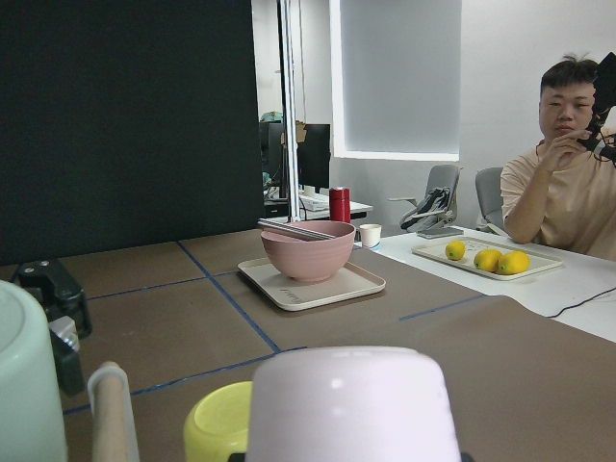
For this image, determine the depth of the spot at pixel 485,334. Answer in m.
0.649 m

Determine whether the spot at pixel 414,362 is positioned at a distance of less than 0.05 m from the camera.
nope

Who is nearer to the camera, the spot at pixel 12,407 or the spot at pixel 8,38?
the spot at pixel 12,407

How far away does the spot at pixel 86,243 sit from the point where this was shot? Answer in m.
1.234 m

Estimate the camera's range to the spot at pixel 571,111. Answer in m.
1.378 m

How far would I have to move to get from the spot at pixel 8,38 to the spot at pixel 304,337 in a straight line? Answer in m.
1.053 m

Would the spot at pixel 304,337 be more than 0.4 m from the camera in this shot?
yep

